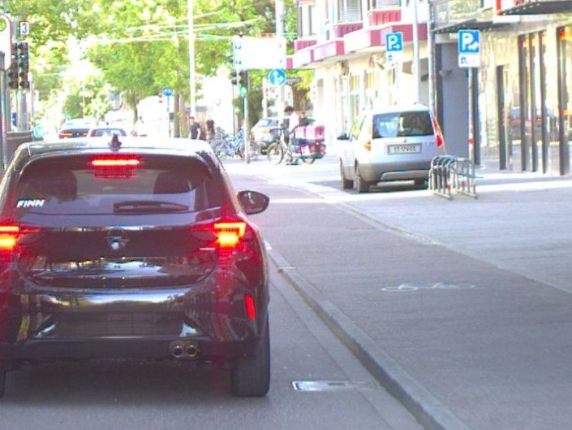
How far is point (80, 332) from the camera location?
1452 centimetres

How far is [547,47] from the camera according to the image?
60.4 meters

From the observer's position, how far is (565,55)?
57.8 m

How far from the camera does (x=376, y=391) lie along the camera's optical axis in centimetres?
1652

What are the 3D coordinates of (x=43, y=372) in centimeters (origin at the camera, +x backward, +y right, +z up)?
(-1448, -126, -82)

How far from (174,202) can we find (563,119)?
147 ft

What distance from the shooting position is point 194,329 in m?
14.5

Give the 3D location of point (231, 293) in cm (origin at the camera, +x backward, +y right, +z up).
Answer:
(-1458, -28, -41)

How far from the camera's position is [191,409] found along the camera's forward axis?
1547 centimetres

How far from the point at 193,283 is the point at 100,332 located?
0.55 meters

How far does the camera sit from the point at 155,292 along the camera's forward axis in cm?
1443

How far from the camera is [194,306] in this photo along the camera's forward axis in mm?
14514

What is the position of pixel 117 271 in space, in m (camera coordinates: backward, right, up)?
(-14.55, -0.88, -0.30)

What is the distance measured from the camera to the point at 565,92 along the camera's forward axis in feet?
194
